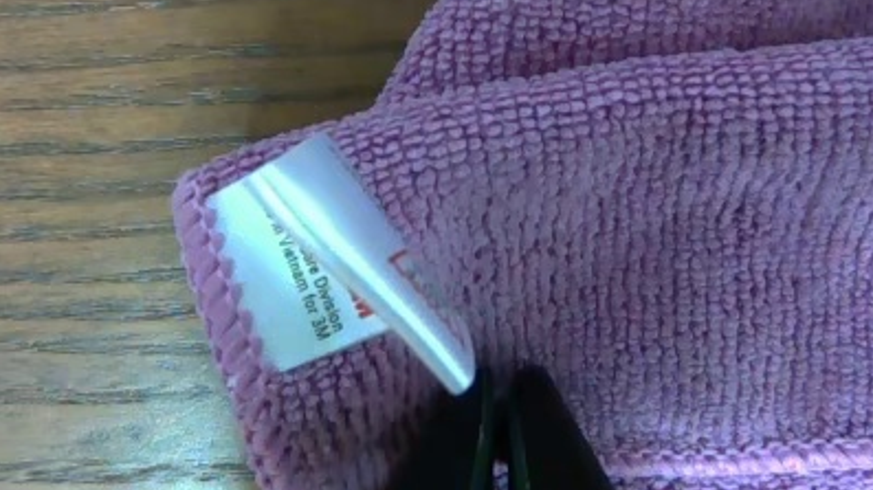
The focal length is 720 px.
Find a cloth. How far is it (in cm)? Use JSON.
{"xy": [770, 157], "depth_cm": 8.4}
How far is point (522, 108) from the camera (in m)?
0.081
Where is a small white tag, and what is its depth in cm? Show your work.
Location: (311, 317)
Edge pixels: (216, 225), (336, 351)
Span in the image = √((336 - 216)² + (351 - 225)²) = 174 px
Physical span ≈ 1.9 cm
Distance = focal length · physical span / span in the image = 720 · 1.9 / 174 = 7.9 cm
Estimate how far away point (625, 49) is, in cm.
8.8
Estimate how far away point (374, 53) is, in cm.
9.5
